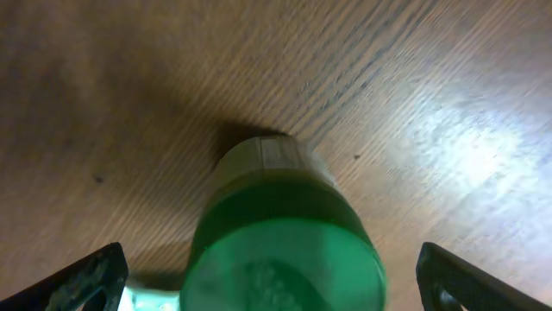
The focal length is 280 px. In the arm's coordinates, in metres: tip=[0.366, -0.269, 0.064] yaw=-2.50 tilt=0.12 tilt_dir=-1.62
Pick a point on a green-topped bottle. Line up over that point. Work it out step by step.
Green-topped bottle: pixel (278, 203)
Going straight down, the gripper lands at: (272, 257)
Error right in the image: about 0.001 m
Error up in the image: about 0.023 m
Image right, in the arm's axes = (cos(yaw), sin(yaw)) = (cos(-2.50), sin(-2.50)) = (-0.801, -0.598)
Image up, in the arm's axes = (-sin(yaw), cos(yaw)) = (0.598, -0.801)
Move = error right * image right + error up * image up = 0.001 * (-0.801, -0.598) + 0.023 * (0.598, -0.801) = (0.013, -0.019) m
Target = tip + move = (0.366, -0.269) + (0.013, -0.019) = (0.379, -0.288) m
Distance to move = sqrt(0.013^2 + (-0.019)^2) = 0.023 m
Lined up already (within 0.02 m)? 0.023 >= 0.02, so no
